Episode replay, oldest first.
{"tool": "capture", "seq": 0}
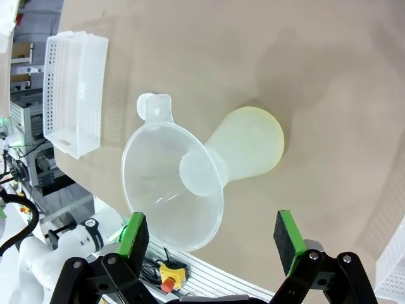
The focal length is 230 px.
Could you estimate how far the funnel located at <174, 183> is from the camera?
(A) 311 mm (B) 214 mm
B
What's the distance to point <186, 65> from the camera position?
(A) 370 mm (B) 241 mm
A
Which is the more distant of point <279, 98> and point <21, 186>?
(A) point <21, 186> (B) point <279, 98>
A
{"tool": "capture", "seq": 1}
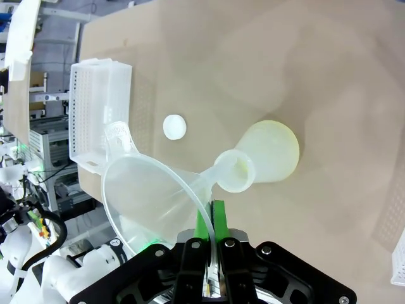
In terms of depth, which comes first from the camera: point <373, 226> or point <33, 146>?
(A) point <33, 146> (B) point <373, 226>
B
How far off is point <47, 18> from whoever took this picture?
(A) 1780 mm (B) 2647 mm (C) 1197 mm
B
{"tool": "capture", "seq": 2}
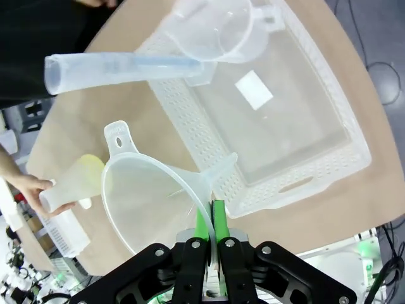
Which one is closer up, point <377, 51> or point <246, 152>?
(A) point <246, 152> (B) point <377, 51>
A
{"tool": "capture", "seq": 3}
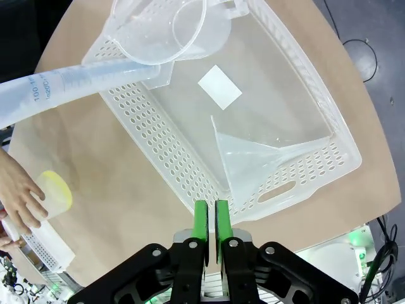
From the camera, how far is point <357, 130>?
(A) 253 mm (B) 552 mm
A
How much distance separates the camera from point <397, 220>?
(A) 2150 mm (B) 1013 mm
B
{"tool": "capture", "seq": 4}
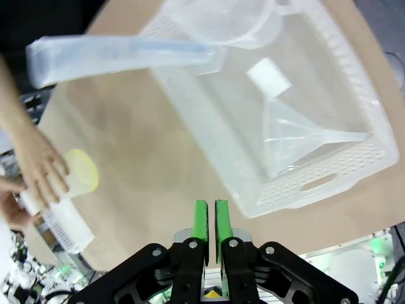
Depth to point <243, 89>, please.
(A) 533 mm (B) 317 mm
B
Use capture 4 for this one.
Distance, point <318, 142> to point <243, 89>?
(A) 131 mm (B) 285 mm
A
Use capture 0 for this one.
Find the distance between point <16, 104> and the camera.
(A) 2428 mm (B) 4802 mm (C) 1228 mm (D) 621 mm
C
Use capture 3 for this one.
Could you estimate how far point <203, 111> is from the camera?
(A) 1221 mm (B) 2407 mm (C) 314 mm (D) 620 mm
C
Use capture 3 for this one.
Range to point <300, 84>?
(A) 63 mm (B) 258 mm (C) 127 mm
B
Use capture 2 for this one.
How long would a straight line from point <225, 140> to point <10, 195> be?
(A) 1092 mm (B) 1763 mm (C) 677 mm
B
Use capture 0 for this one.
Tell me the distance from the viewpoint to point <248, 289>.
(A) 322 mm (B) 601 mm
B
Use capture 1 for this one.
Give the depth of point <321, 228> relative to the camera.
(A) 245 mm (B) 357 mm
B
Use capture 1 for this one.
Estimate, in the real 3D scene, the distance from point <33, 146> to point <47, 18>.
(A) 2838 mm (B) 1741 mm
A
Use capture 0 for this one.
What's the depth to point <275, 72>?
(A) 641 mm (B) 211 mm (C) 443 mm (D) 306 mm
D
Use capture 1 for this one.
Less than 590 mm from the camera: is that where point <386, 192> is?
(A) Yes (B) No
A
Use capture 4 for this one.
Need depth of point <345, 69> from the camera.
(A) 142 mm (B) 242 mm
B
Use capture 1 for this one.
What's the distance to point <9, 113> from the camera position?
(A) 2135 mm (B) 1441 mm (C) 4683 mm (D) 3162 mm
B
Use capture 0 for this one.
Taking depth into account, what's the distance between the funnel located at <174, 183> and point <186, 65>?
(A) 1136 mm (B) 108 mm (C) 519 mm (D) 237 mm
D
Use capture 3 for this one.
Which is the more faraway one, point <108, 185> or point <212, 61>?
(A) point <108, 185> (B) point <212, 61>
A
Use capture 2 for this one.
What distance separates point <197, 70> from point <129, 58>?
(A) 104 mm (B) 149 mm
B
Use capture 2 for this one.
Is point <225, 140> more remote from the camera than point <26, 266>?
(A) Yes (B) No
B
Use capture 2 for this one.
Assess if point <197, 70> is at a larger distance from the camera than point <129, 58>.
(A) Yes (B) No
A
